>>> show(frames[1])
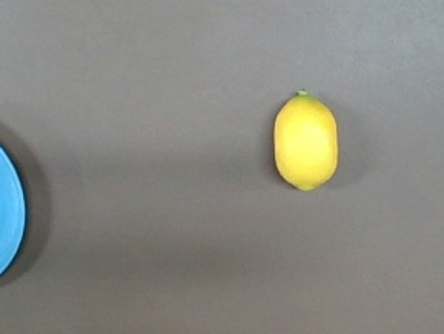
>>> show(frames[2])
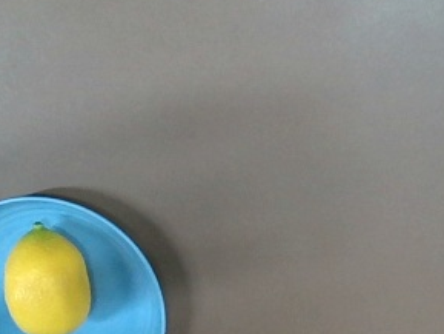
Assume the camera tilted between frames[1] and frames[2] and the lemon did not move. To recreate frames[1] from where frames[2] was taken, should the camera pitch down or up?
Down
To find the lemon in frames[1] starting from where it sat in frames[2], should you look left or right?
Right
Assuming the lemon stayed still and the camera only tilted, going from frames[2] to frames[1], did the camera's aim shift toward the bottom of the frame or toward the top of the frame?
Toward the bottom of the frame
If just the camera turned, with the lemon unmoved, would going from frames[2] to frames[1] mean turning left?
Yes
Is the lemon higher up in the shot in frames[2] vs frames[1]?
No
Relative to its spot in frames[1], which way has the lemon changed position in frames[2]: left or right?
Left
